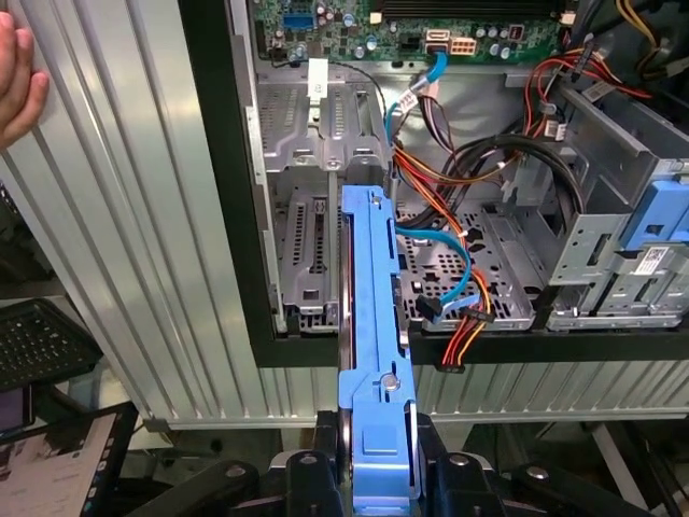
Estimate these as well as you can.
<question>How far does the case near [210, 215] lie from the point of view of this shot (inches)?</question>
<answer>18.0 inches</answer>
<question>How far does point [531, 337] lie from the point of view of this shot (inches)?</question>
<answer>12.7 inches</answer>
<question>How far does point [366, 460] lie from the point of view of this shot (inches)?</question>
<answer>4.8 inches</answer>
<question>How far does point [272, 232] lie from the point of view of this shot (inches)?</question>
<answer>10.4 inches</answer>
<question>How far does point [317, 355] lie from the point of view of this shot (inches)?</question>
<answer>13.0 inches</answer>
